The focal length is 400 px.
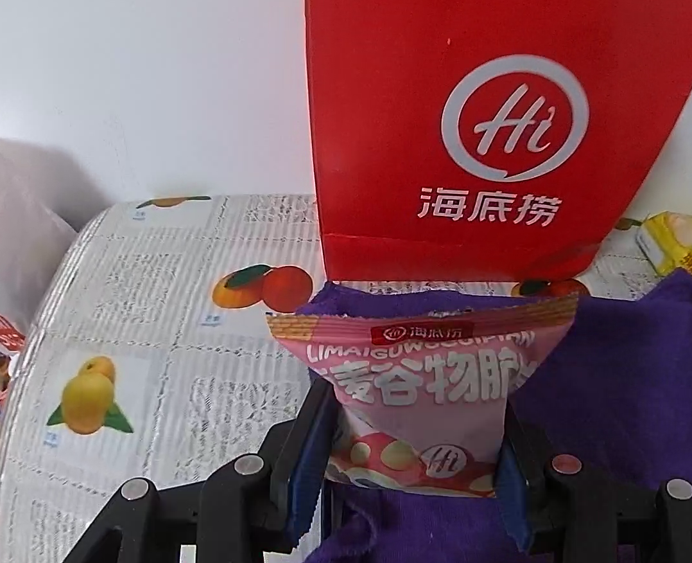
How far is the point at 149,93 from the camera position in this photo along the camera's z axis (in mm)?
304

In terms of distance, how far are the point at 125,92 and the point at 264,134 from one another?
150 mm

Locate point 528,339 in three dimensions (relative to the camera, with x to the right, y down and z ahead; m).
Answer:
(0.043, 0.014, 0.086)

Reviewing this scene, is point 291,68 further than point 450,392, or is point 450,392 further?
point 291,68

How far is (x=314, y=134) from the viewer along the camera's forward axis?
211 mm

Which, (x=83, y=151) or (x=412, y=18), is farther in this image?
(x=83, y=151)

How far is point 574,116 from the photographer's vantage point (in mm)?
178

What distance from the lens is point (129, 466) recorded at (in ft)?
0.71

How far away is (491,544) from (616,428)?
0.12m

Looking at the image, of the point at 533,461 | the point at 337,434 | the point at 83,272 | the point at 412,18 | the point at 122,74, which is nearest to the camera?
the point at 533,461

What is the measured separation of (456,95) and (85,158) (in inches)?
15.48

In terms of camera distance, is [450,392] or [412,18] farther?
[412,18]

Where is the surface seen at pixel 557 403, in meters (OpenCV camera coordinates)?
(0.143, 0.085, 0.233)

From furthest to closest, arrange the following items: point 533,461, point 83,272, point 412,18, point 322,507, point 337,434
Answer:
point 83,272
point 322,507
point 412,18
point 337,434
point 533,461

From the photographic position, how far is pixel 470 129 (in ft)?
0.64

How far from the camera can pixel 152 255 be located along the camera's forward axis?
341 millimetres

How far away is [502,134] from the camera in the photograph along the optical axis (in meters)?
0.20

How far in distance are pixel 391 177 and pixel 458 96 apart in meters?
0.07

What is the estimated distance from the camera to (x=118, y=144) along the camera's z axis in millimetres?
345

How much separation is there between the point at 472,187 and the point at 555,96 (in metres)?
0.08

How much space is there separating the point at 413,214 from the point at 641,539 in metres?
0.23

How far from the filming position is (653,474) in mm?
188

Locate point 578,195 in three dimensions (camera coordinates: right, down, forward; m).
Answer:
(0.152, -0.059, 0.225)
